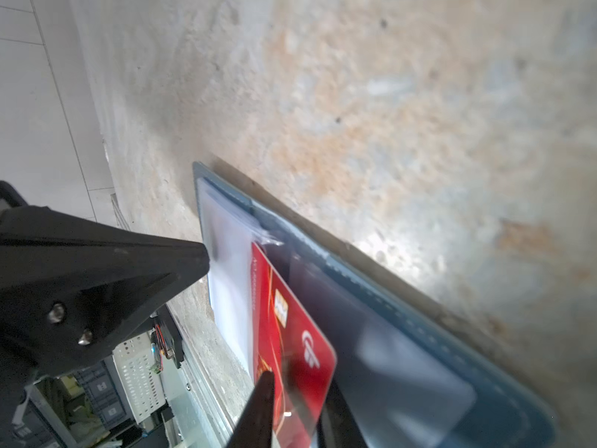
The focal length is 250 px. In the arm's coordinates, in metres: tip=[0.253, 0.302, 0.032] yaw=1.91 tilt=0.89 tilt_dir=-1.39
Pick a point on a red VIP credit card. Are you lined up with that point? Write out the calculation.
Red VIP credit card: at (294, 352)
Spot straight below the gripper: (287, 386)
Gap right in the picture ≈ 0.002 m
Gap up in the picture ≈ 0.015 m
Picture right, in the arm's axes = (cos(yaw), sin(yaw)) = (cos(1.91), sin(1.91)) = (-0.333, 0.943)
Picture up, in the arm's axes = (-sin(yaw), cos(yaw)) = (-0.943, -0.333)
Move = gap right * picture right + gap up * picture up = 0.002 * (-0.333, 0.943) + 0.015 * (-0.943, -0.333) = (-0.015, -0.003) m
New position = tip + move = (0.253, 0.302) + (-0.015, -0.003) = (0.238, 0.299) m
Distance to move = sqrt((-0.015)^2 + (-0.003)^2) = 0.015 m
Lined up (within 0.02 m)? 0.015 < 0.02, so yes
